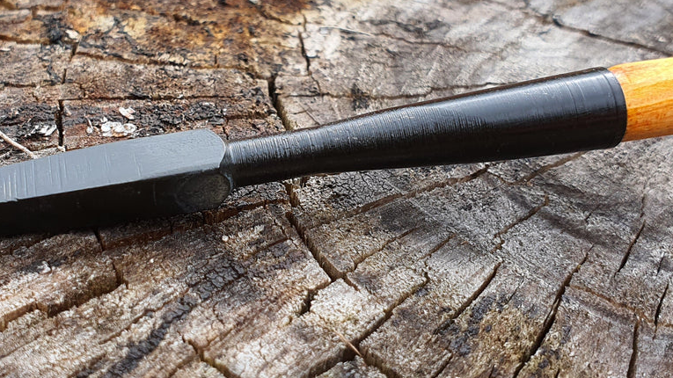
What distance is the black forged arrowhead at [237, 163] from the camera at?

176 millimetres

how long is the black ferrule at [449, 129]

59 millimetres

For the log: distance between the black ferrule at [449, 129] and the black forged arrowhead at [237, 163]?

32 millimetres

